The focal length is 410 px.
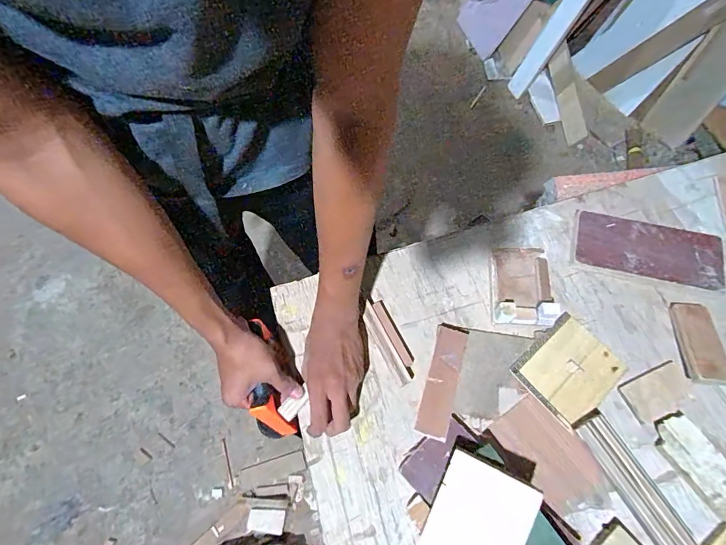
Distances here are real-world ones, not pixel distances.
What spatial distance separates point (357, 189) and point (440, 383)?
27.2cm

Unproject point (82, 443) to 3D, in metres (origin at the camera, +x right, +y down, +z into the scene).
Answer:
(-0.808, 0.493, 1.171)

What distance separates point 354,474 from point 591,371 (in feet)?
1.080

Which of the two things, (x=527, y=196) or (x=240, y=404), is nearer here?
(x=240, y=404)

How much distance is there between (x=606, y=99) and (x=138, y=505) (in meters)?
2.208

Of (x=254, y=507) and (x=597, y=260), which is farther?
(x=254, y=507)

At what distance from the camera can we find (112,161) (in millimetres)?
339

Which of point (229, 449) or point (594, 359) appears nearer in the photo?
point (594, 359)

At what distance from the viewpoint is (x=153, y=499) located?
112.1cm

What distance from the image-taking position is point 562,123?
5.194ft

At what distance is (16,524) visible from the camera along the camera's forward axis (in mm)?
1101

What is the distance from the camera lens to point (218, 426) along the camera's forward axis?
1.197m

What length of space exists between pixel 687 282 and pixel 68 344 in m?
1.588

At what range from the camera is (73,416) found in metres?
1.210

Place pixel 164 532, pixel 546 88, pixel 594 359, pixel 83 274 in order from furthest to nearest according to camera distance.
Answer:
pixel 546 88 → pixel 83 274 → pixel 164 532 → pixel 594 359

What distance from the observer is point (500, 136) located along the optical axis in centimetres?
170.4

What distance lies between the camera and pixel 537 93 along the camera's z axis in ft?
5.520

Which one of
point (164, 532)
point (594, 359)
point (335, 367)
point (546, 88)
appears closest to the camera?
point (335, 367)

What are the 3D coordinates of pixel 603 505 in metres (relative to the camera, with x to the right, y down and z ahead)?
(0.277, 0.269, 0.468)

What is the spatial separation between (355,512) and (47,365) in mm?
1266

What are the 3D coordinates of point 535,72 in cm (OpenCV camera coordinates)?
(72.3, -83.3, 169.8)

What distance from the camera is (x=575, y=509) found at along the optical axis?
0.469 meters

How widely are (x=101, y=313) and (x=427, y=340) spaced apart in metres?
1.230
